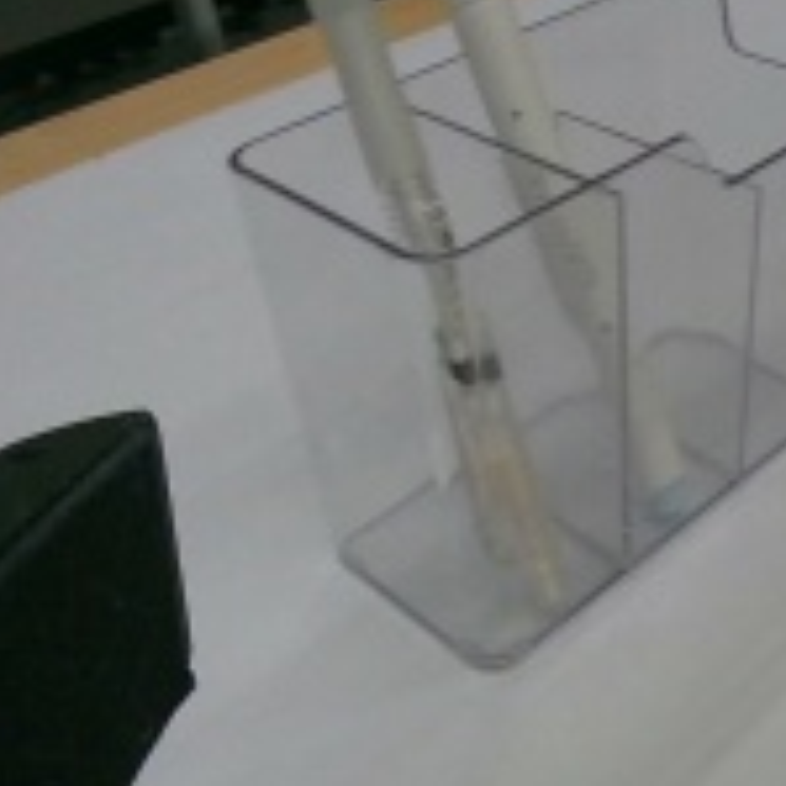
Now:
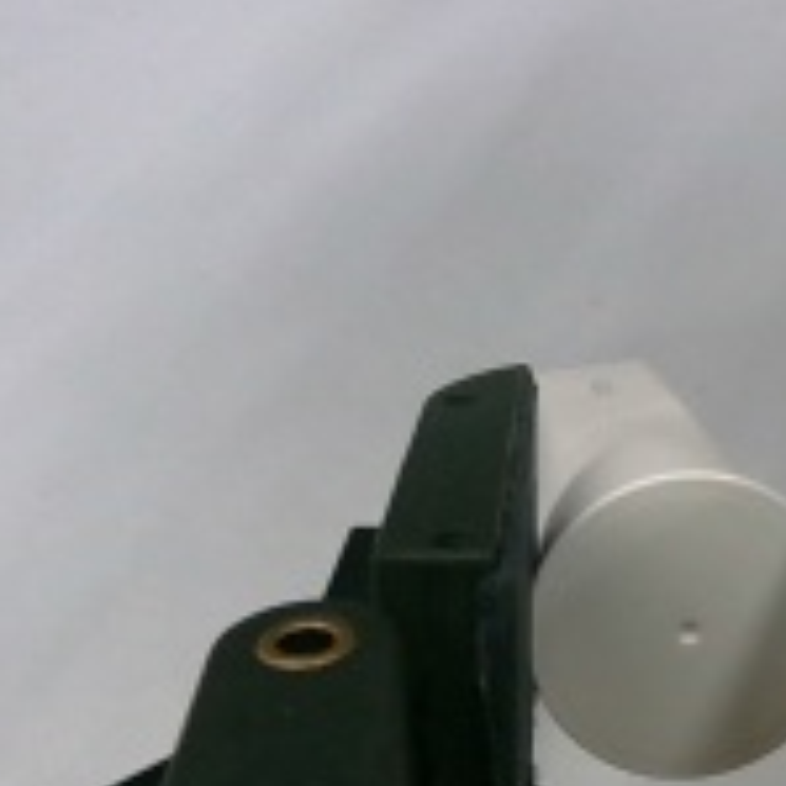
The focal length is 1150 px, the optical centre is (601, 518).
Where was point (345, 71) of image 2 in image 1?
out of view
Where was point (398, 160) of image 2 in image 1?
out of view
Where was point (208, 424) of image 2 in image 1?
out of view
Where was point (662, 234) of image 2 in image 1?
out of view
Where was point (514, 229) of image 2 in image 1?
out of view
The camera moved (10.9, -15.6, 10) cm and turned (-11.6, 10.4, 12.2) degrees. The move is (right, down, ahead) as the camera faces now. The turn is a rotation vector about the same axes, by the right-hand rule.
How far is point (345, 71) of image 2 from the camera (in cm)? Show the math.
Match in image 1: out of view, so can't triangulate
Depth by eye ≈ 32.3 cm
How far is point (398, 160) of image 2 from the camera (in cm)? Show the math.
Match in image 1: out of view, so can't triangulate
Depth by eye ≈ 30.1 cm
